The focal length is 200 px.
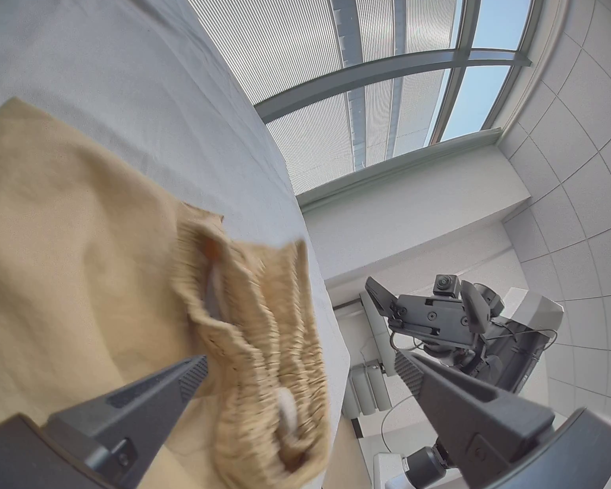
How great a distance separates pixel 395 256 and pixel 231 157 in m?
1.936

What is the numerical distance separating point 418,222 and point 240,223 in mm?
1983

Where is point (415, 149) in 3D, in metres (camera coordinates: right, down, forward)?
(1.195, -1.038, 1.960)

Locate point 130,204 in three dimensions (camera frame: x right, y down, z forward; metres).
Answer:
(-0.112, -0.027, 0.104)

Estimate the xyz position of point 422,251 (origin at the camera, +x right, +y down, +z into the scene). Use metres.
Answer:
(1.378, 0.075, 2.217)

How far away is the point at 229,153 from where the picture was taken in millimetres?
383

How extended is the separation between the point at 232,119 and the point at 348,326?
2.513 metres

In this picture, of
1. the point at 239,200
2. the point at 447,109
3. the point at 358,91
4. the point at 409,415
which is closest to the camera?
the point at 239,200

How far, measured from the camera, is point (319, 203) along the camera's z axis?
80.56 inches

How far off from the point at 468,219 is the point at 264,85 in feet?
7.049

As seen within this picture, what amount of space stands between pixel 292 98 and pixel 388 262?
5.758 feet

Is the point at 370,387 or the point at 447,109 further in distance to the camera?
the point at 370,387

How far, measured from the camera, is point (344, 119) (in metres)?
1.403

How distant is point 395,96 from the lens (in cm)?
129.8

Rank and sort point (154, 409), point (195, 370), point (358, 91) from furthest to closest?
point (358, 91) > point (195, 370) > point (154, 409)

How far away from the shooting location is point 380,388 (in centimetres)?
190.4

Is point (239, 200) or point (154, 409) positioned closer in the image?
point (154, 409)

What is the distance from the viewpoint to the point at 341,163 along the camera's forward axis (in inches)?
73.01

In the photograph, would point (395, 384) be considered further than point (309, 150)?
Yes

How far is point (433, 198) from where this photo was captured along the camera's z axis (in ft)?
6.127

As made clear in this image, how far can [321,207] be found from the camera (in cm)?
208.0

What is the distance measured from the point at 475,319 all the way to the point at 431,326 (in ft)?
0.212

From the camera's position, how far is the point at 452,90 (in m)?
1.320
